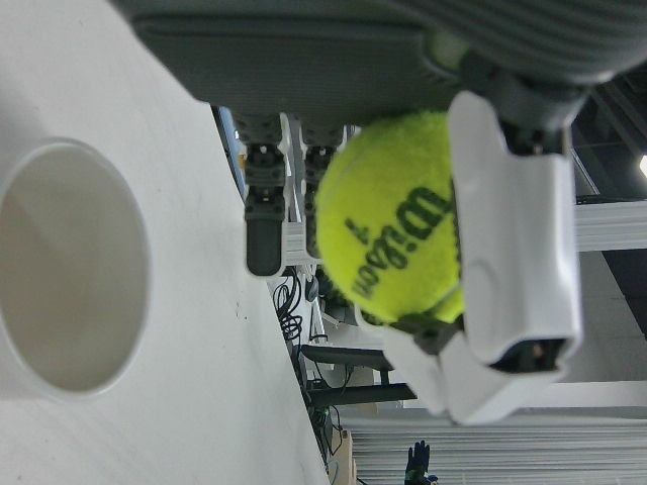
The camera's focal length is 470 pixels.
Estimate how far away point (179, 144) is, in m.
0.467
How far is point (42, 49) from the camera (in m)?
0.282
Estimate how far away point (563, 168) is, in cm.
7.6
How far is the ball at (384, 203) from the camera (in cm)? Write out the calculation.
Physical size ~ 5.1 cm
Edges: (377, 121), (395, 322)
Size in pixels = sqrt((395 - 377)**2 + (322 - 121)**2) = 202 px
Distance from the camera = focal length * physical size / size in pixels = 470 * 5.1 / 202 = 11.9 cm
